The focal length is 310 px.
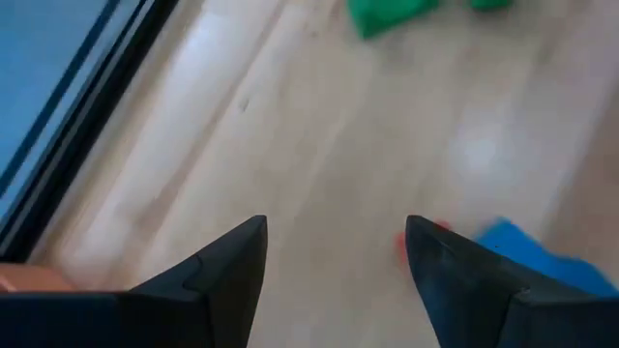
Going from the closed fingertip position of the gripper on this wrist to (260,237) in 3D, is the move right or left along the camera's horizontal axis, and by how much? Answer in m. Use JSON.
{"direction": "left", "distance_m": 0.025}

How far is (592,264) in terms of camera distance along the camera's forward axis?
0.559 ft

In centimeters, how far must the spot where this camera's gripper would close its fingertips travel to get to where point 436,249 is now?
3.4

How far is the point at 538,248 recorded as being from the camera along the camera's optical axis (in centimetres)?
16.1

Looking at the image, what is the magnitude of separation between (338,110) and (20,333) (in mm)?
201

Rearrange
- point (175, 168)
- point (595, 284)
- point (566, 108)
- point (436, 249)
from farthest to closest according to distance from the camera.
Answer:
point (175, 168) → point (566, 108) → point (595, 284) → point (436, 249)

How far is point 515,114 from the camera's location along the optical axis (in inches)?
7.62

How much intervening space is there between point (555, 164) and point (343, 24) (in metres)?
0.17

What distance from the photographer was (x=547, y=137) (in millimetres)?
187

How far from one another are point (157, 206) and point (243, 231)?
176mm

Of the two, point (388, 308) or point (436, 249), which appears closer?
point (436, 249)

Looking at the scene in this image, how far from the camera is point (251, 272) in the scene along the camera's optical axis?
85mm

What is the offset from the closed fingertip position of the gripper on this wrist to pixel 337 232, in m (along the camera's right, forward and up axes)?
(0.006, 0.095, -0.017)

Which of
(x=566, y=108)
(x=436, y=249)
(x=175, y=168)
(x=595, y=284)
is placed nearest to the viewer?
(x=436, y=249)

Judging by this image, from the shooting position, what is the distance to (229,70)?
24.5 cm

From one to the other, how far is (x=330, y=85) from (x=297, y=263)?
126 mm

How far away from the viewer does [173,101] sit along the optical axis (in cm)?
25.1

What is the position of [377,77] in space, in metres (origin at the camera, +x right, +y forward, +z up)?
(0.046, 0.218, 0.069)

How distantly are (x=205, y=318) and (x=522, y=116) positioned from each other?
0.696 ft

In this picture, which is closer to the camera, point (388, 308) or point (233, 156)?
point (388, 308)

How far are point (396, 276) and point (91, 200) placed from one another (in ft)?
0.79

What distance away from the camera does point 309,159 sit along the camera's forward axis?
217mm

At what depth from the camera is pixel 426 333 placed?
18.3cm

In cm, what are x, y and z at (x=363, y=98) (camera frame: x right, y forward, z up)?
(3.6, 21.7, 5.5)

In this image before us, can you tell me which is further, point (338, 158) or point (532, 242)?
point (338, 158)

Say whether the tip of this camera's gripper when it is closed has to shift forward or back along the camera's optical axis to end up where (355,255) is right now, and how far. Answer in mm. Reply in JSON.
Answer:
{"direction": "forward", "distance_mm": 90}

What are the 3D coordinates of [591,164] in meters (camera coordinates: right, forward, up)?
(0.162, 0.180, 0.007)
